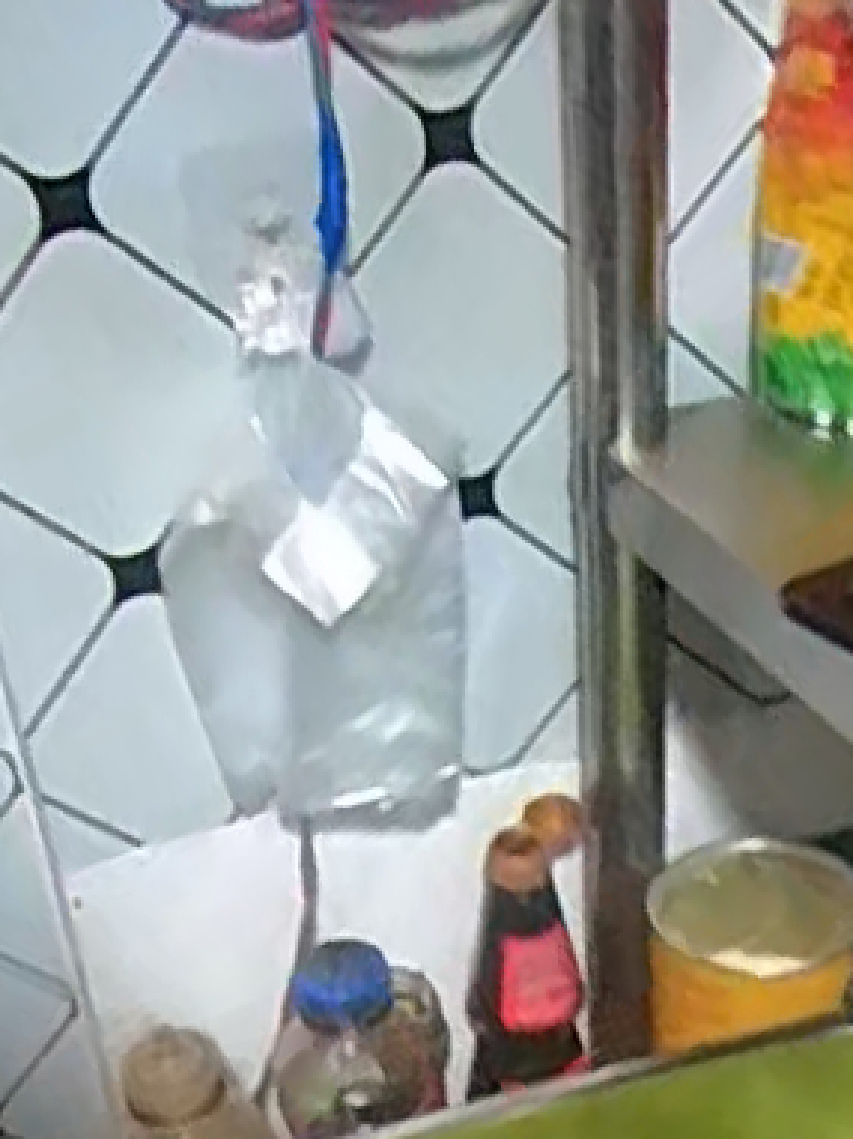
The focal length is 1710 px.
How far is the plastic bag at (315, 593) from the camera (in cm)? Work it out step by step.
Opposite edges: (312, 358), (312, 825)
Real size: about 19.3 cm
Size in the image = 825 - 358 = 467 px
Depth = focal length * real size / size in the image = 1710 * 19.3 / 467 = 70.7 cm
